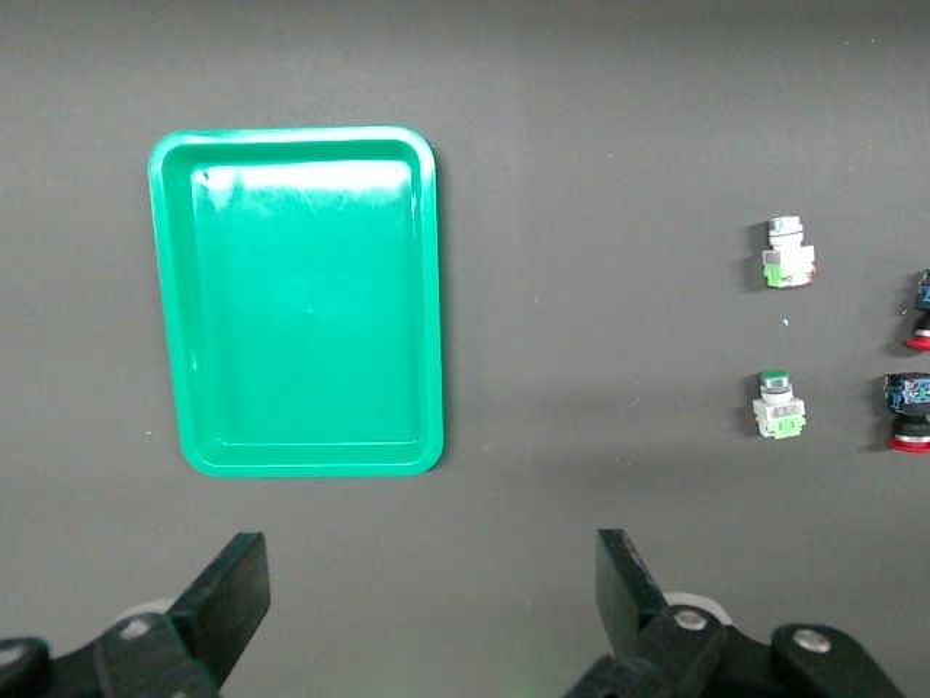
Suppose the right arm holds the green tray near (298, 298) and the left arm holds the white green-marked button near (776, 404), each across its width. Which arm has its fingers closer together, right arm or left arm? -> left arm
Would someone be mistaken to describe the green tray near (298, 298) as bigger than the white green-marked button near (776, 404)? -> no
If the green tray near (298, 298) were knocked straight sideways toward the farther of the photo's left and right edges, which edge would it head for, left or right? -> right
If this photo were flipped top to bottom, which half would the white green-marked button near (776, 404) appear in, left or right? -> right
